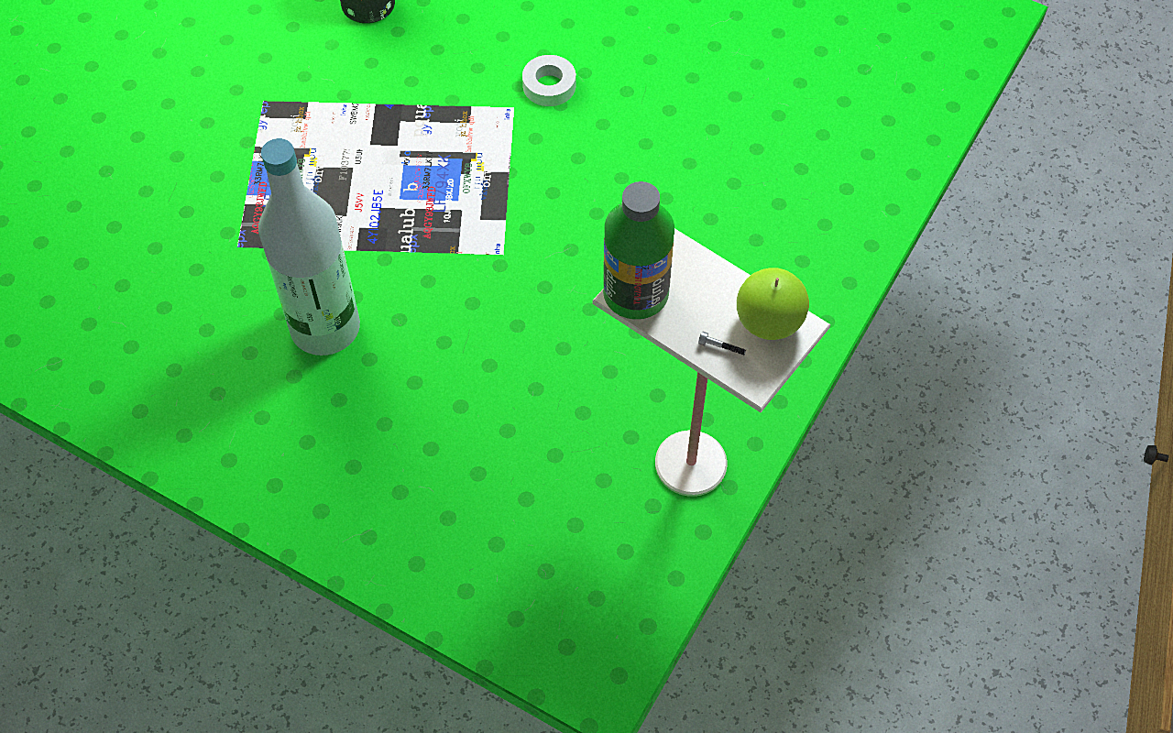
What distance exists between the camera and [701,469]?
5.197ft

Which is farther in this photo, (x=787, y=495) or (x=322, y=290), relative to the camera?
(x=787, y=495)

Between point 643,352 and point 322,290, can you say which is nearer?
point 322,290

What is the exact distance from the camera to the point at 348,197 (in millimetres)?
1766

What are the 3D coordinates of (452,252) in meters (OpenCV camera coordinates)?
(-0.149, -0.127, 1.728)

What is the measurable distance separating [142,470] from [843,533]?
50.06 inches

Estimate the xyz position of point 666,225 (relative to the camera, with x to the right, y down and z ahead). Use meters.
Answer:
(0.065, -0.114, 1.258)

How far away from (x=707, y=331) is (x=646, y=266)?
0.323ft

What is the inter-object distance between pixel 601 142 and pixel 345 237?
317 millimetres

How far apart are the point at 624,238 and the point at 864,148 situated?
64.1 cm

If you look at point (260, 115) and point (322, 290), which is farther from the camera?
point (260, 115)

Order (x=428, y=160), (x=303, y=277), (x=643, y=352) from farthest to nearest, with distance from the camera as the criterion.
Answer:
(x=428, y=160)
(x=643, y=352)
(x=303, y=277)

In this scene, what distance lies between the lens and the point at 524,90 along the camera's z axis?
183.8 cm

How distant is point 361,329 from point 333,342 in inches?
1.75

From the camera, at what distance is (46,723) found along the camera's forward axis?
92.36 inches

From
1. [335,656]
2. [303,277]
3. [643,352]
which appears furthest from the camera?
[335,656]

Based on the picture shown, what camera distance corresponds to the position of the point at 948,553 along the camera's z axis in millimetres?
2488

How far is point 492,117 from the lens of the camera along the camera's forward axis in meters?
1.825

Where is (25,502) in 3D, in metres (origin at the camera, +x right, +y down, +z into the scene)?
(-0.914, 0.222, 2.531)

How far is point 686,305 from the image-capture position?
134.6 centimetres

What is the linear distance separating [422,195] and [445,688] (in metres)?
0.916

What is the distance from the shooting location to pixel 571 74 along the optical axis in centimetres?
183.4

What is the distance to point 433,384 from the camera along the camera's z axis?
5.391 ft
